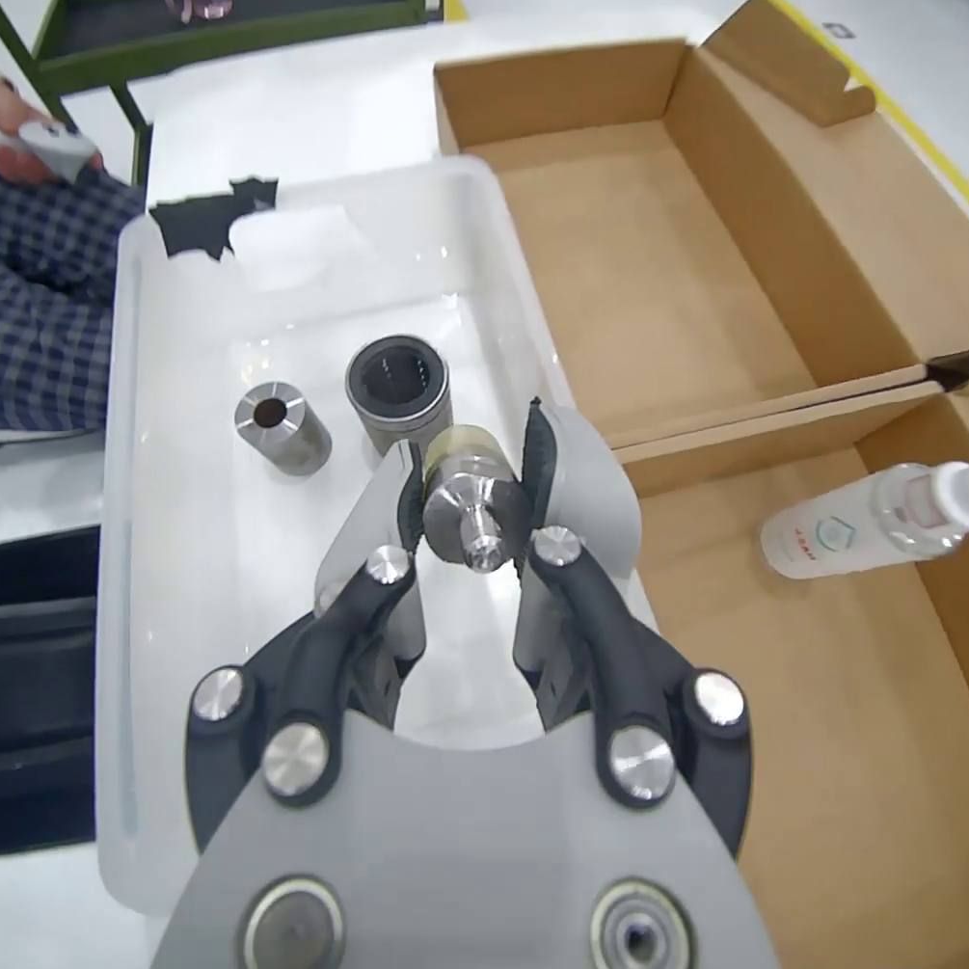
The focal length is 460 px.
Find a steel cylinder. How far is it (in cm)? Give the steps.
Position in the image: (283, 428)
Edges: (246, 392), (325, 462)
Span in the image = sqrt((325 - 246)^2 + (462 - 392)^2) = 106 px
Real span ≈ 5.8 cm
Distance = focal length * real span / span in the image = 460 * 5.8 / 106 = 25.2 cm
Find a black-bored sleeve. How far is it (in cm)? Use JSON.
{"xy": [398, 389], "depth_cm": 26.4}
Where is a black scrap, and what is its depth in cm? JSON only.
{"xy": [212, 218], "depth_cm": 23.8}
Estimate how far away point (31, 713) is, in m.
0.473
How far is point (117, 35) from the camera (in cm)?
75.4
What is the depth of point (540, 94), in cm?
36.3
